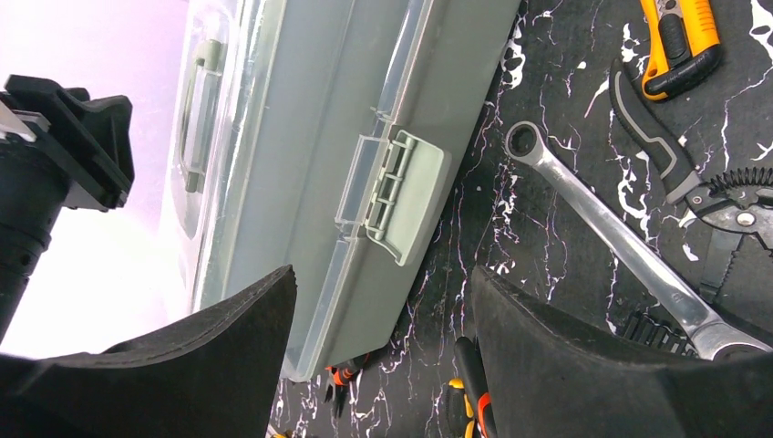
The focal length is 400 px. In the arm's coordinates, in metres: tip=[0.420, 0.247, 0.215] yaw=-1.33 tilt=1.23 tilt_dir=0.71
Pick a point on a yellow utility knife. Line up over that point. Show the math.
Yellow utility knife: pixel (678, 37)
Going straight down, the gripper lands at: (608, 271)
Offset right in the picture ≈ 0.058 m
Offset up in the picture ≈ 0.136 m
Picture right, in the arm's axes = (cos(yaw), sin(yaw)) = (cos(-1.33), sin(-1.33)) = (0.238, -0.971)
Picture up, in the arm's axes = (-sin(yaw), cos(yaw)) = (0.971, 0.238)
Move = offset right × picture right + offset up × picture up = 0.058 × (0.238, -0.971) + 0.136 × (0.971, 0.238) = (0.146, -0.024) m
Target = tip + move = (0.420, 0.247) + (0.146, -0.024) = (0.566, 0.223) m
Length of the move = √(0.146² + (-0.024)²) = 0.148 m
Lined up before moving (within 0.02 m)? 0.148 ≥ 0.02, so no
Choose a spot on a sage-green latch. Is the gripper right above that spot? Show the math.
Sage-green latch: pixel (406, 195)
Going straight down, the gripper lands at: (608, 271)
Offset right in the picture ≈ -0.100 m
Offset up in the picture ≈ 0.058 m
Picture right, in the arm's axes = (cos(yaw), sin(yaw)) = (cos(-1.33), sin(-1.33)) = (0.238, -0.971)
Picture up, in the arm's axes = (-sin(yaw), cos(yaw)) = (0.971, 0.238)
Move = offset right × picture right + offset up × picture up = -0.100 × (0.238, -0.971) + 0.058 × (0.971, 0.238) = (0.033, 0.111) m
Target = tip + move = (0.420, 0.247) + (0.033, 0.111) = (0.453, 0.358) m
Length of the move = √(0.033² + 0.111²) = 0.116 m
Lined up (within 0.02 m)? 0.116 ≥ 0.02, so no
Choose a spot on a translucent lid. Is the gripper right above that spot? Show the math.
Translucent lid: pixel (302, 155)
Going straight down, the gripper lands at: (608, 271)
Offset right in the picture ≈ -0.130 m
Offset up in the picture ≈ 0.082 m
Picture right, in the arm's axes = (cos(yaw), sin(yaw)) = (cos(-1.33), sin(-1.33)) = (0.238, -0.971)
Picture up, in the arm's axes = (-sin(yaw), cos(yaw)) = (0.971, 0.238)
Move = offset right × picture right + offset up × picture up = -0.130 × (0.238, -0.971) + 0.082 × (0.971, 0.238) = (0.049, 0.146) m
Target = tip + move = (0.420, 0.247) + (0.049, 0.146) = (0.469, 0.393) m
Length of the move = √(0.049² + 0.146²) = 0.154 m
Lined up (within 0.02 m)? 0.154 ≥ 0.02, so no
